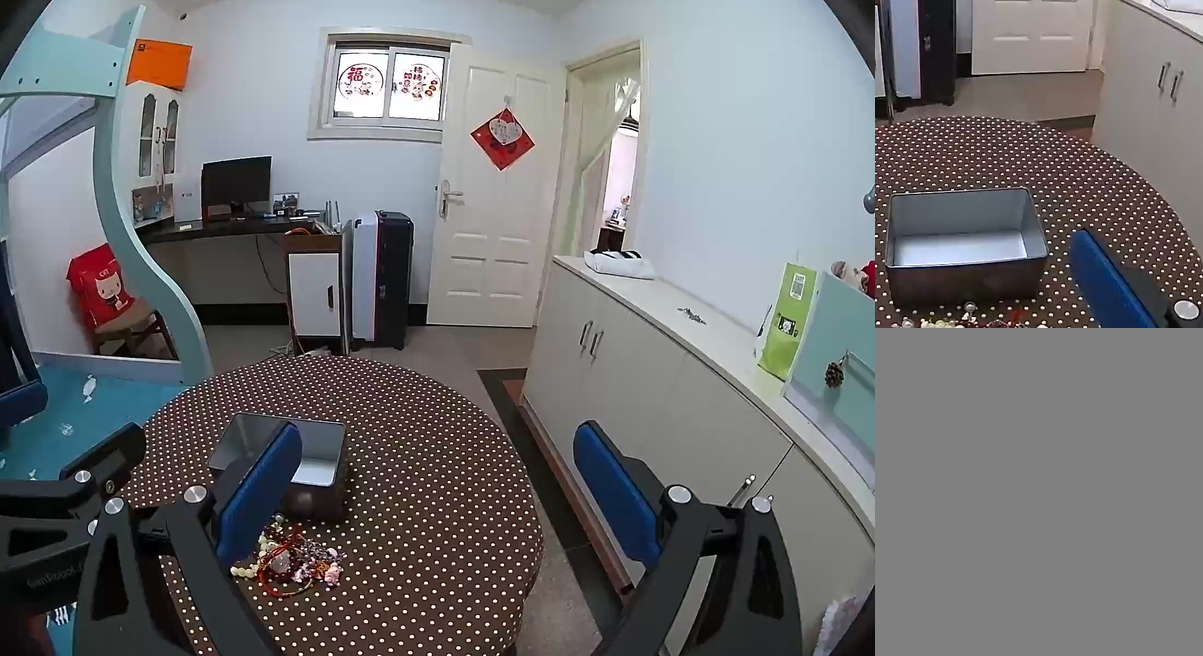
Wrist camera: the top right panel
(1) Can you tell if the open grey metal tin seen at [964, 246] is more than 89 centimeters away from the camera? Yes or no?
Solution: No.
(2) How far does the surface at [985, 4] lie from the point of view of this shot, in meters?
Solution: 2.099 meters.
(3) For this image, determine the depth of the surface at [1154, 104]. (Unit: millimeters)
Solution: 1290 millimeters.
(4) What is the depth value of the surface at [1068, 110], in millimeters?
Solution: 2173 millimeters.
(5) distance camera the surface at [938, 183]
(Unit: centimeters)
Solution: 47.9 centimeters.
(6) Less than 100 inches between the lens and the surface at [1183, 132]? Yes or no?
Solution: Yes.
